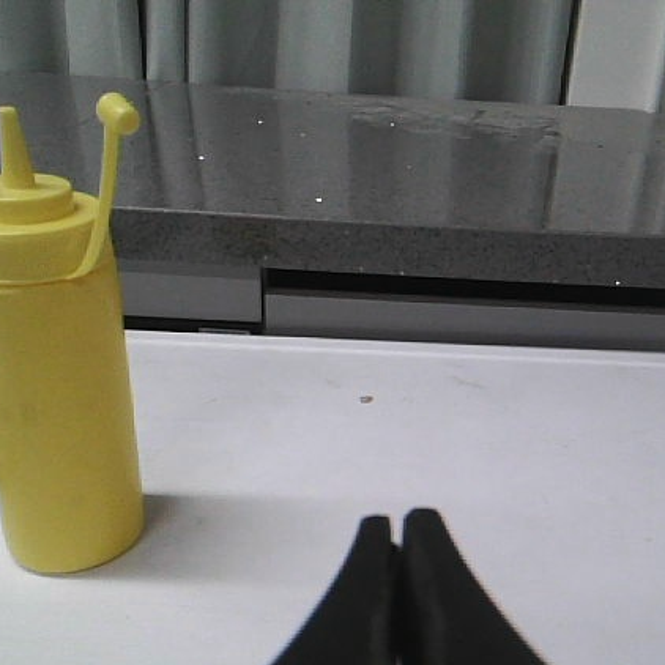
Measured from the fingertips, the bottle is twenty-five centimetres away.
